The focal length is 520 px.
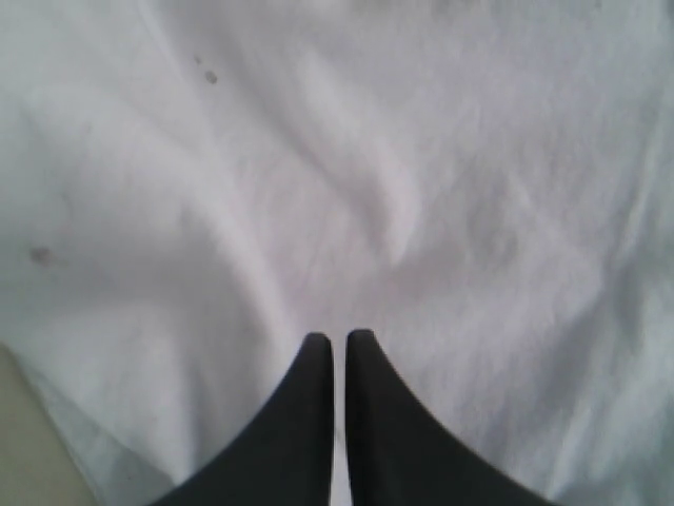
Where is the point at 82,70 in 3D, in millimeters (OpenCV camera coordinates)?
(-92, -59, 192)

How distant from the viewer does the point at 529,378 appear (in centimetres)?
14.4

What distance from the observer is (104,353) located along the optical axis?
0.180 meters

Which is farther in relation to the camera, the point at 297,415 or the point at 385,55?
the point at 385,55

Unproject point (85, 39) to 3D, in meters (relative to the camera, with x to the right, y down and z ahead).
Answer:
(-0.092, -0.070, 0.192)

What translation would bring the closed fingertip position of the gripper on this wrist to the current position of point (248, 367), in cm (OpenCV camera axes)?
(-2.9, 0.9, 4.5)

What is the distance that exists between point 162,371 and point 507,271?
0.376ft

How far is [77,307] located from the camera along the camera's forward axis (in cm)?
18.3

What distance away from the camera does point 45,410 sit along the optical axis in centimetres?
18.5

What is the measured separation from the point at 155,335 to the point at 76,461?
0.175 ft

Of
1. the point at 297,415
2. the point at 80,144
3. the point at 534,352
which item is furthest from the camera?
the point at 80,144

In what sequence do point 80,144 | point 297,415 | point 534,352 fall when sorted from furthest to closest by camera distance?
1. point 80,144
2. point 534,352
3. point 297,415

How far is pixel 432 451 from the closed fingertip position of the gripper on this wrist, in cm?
5.0

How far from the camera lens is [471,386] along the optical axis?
0.147 meters

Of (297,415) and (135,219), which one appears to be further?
(135,219)

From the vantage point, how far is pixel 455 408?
14.8 centimetres

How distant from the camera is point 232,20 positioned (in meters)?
0.175

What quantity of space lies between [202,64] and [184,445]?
0.126 metres

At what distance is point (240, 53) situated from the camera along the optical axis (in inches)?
6.84

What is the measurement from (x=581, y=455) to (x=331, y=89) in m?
0.127

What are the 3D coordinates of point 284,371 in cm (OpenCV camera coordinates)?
(-1.6, 4.3, 16.0)

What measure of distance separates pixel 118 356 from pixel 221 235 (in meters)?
0.056

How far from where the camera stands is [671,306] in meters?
0.136

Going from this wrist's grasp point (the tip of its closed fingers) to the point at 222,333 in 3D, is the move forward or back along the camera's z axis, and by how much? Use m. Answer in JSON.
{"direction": "forward", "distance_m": 0.048}

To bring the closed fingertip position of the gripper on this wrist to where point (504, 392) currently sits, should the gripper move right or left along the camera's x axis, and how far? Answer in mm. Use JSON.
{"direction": "right", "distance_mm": 46}

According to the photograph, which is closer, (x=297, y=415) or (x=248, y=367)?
(x=297, y=415)

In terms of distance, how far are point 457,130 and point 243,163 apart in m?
0.069
